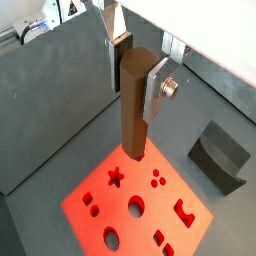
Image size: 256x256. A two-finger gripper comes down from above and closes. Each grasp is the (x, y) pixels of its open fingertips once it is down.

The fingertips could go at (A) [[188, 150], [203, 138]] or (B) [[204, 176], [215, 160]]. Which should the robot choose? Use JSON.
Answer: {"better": "B", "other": "off_balance"}

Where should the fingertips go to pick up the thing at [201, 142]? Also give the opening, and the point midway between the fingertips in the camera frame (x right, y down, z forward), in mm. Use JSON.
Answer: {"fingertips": [[197, 166], [211, 152]], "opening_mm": 56, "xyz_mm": [205, 58, 400]}

